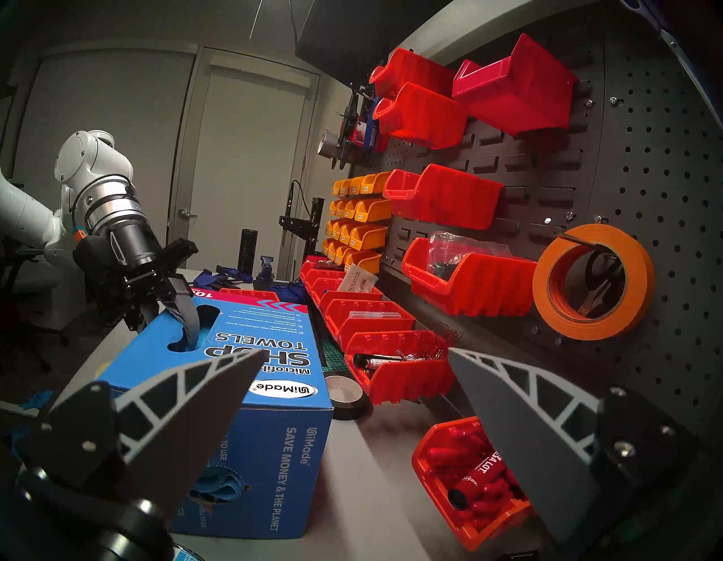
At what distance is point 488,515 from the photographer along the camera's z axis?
184 millimetres

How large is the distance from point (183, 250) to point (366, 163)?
0.806 m

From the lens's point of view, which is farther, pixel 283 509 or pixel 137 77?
pixel 137 77

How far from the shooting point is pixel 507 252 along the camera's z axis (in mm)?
357

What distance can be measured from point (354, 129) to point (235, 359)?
0.837m

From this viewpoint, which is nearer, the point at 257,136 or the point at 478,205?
the point at 478,205

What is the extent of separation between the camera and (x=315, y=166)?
241.5 cm

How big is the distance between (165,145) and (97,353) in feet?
7.742

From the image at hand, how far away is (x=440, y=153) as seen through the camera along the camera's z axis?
570 mm

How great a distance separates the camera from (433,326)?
1.750 feet

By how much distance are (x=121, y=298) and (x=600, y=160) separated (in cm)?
58.0

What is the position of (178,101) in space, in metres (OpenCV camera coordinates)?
(-1.505, -1.486, 2.017)

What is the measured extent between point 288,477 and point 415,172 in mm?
654

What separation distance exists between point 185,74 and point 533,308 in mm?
2936

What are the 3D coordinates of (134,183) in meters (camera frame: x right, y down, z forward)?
(-1.896, -0.807, 2.067)

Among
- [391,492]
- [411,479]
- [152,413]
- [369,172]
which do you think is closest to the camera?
[152,413]

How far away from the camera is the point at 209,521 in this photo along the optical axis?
21.6 centimetres

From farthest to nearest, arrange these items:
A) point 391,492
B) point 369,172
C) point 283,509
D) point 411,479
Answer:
1. point 369,172
2. point 411,479
3. point 391,492
4. point 283,509

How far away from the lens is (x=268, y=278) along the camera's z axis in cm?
110.5

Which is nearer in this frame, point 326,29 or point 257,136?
point 326,29

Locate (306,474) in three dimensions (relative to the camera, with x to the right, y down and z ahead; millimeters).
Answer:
(-45, 174, 225)

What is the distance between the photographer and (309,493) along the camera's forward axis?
0.233 metres

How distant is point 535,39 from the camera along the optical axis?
1.143ft
